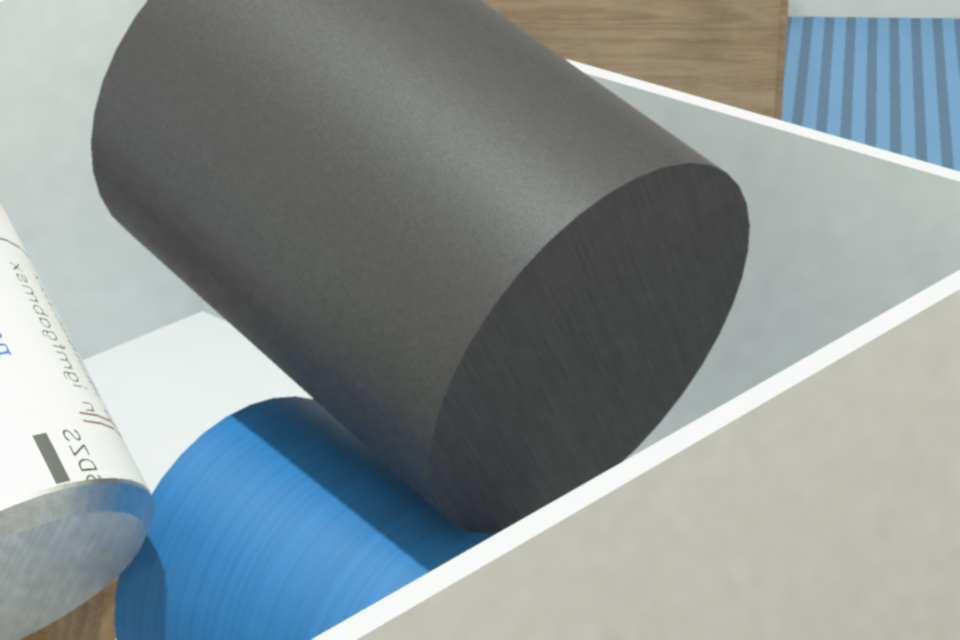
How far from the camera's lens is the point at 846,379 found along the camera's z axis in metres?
0.383

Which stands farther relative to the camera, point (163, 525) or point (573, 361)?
point (163, 525)

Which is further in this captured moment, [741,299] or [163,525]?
[741,299]

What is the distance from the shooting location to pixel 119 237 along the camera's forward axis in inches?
25.01

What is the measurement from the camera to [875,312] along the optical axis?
0.483m

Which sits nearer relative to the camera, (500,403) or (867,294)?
(500,403)

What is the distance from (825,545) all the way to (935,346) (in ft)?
0.147

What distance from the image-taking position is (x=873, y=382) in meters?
0.391

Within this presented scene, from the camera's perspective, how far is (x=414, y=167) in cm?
39.0

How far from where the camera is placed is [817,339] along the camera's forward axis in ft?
1.631

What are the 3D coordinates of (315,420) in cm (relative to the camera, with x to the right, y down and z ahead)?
(-3.5, 2.2, 45.0)

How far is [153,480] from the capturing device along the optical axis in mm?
573

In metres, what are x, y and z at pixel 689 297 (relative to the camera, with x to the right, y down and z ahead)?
(0.043, -0.005, 0.425)

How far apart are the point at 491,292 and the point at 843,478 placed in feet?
0.253

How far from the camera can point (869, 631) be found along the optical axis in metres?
0.421

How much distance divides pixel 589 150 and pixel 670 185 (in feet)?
0.058

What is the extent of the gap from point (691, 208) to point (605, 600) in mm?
92

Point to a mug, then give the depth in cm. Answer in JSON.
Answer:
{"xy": [426, 231], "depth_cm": 38.4}
